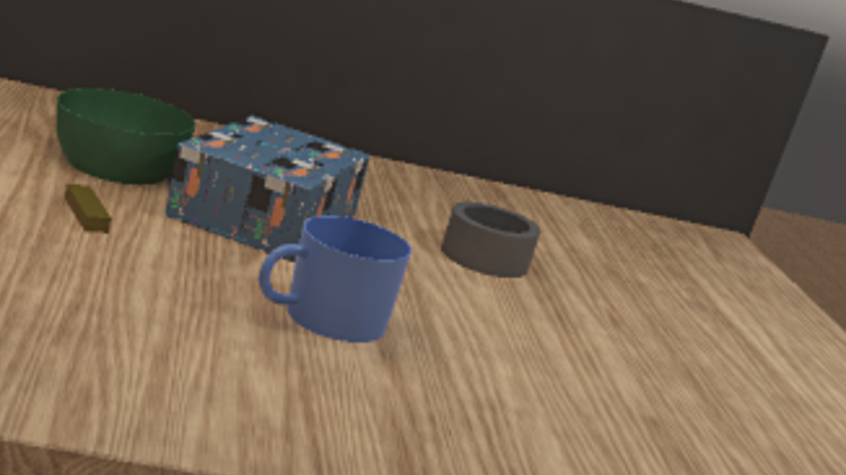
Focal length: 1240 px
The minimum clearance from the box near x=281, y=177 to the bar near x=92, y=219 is 0.073 metres.
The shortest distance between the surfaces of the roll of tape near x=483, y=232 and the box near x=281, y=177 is 0.102 metres.
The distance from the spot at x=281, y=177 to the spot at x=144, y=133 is 0.173 metres.
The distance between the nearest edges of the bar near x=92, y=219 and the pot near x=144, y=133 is 0.057 metres.
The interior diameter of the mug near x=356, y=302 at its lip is 0.096 metres.
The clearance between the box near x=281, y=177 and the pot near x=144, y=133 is 0.032 metres.
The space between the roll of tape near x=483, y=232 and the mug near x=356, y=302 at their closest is 0.208 metres.
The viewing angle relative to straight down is 72 degrees.
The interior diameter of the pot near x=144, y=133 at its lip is 0.148 metres.
